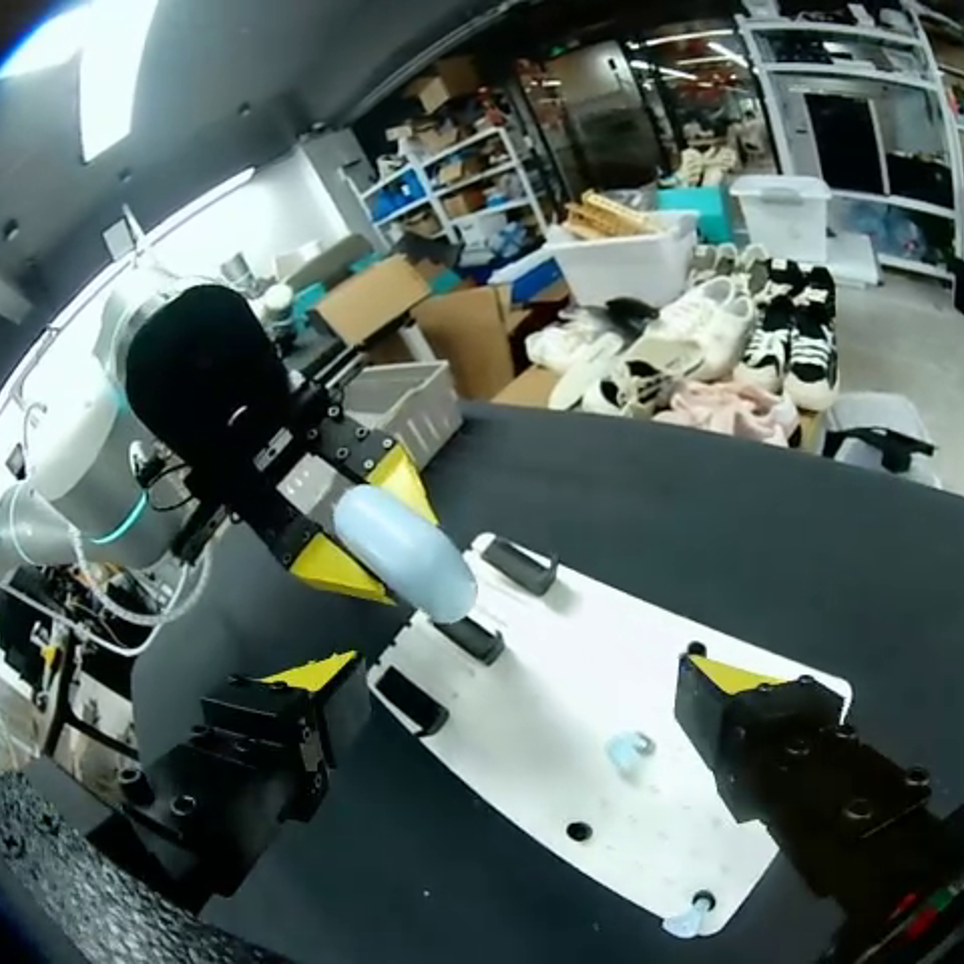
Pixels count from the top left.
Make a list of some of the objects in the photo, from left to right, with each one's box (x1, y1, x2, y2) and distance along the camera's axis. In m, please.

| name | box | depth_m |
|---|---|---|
| gray plastic crate | [279, 362, 462, 528] | 0.439 |
| cardboard box | [315, 255, 432, 343] | 1.209 |
| light blue plastic peg | [333, 486, 478, 625] | 0.126 |
| white board | [370, 534, 852, 936] | 0.248 |
| cardboard box | [412, 287, 514, 400] | 1.526 |
| white plastic bin | [544, 211, 697, 307] | 0.950 |
| light blue plastic peg | [605, 731, 655, 777] | 0.176 |
| white sneaker | [649, 275, 755, 382] | 0.759 |
| white plastic bin | [731, 175, 831, 263] | 0.812 |
| black sneaker | [733, 295, 793, 392] | 0.664 |
| black sneaker | [783, 303, 839, 412] | 0.592 |

